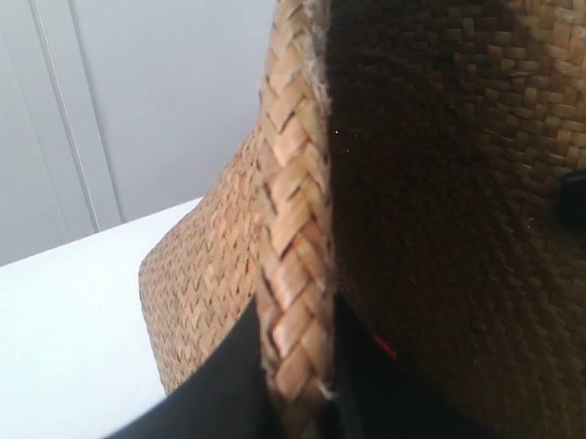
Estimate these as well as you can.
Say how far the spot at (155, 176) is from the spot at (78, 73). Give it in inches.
around 7.1 inches

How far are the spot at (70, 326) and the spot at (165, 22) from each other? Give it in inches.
around 15.2 inches

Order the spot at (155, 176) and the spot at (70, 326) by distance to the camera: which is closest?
the spot at (70, 326)

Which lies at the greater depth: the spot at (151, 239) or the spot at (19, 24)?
the spot at (151, 239)

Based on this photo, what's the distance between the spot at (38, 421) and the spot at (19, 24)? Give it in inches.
around 16.1 inches

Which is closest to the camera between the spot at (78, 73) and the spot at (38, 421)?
the spot at (38, 421)

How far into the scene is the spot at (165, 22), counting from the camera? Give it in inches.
around 22.5 inches

